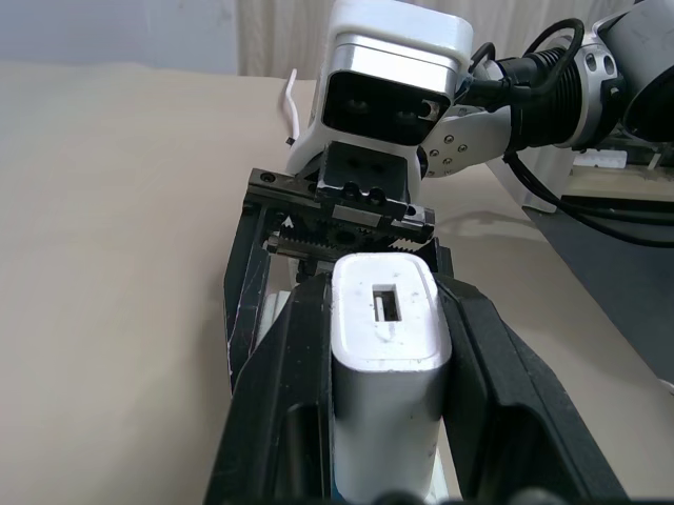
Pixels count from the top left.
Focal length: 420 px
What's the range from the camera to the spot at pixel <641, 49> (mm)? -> I'd say 235 mm.
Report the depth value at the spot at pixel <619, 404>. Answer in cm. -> Approximately 18.7 cm.
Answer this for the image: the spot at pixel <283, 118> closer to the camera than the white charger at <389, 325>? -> no
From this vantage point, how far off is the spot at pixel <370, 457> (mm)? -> About 84 mm from the camera.
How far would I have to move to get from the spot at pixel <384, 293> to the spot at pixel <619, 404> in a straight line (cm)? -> Just about 16.5 cm.
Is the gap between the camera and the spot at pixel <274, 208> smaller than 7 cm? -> no
